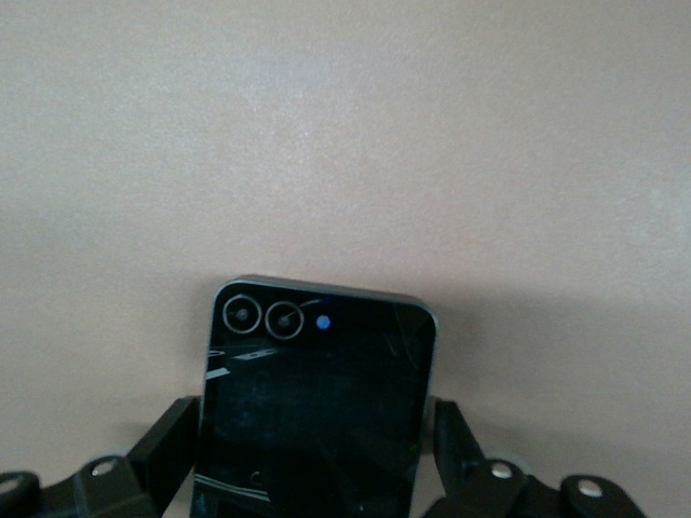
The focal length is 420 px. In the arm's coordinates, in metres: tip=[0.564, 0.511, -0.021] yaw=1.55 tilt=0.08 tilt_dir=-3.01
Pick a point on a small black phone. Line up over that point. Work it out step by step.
Small black phone: at (313, 405)
Spot straight below the gripper: (320, 412)
Gap right in the image ≈ 0.000 m
Gap up in the image ≈ 0.015 m
Image right, in the arm's axes = (cos(yaw), sin(yaw)) = (cos(1.55), sin(1.55)) = (0.021, 1.000)
Image up, in the arm's axes = (-sin(yaw), cos(yaw)) = (-1.000, 0.021)
Move = gap right × image right + gap up × image up = 0.000 × (0.021, 1.000) + 0.015 × (-1.000, 0.021) = (-0.015, 0.000) m
Target = tip + move = (0.564, 0.511) + (-0.015, 0.000) = (0.549, 0.511) m
Length of the move = √((-0.015)² + 0.000²) = 0.015 m
Lined up already (within 0.02 m)? 0.015 < 0.02, so yes
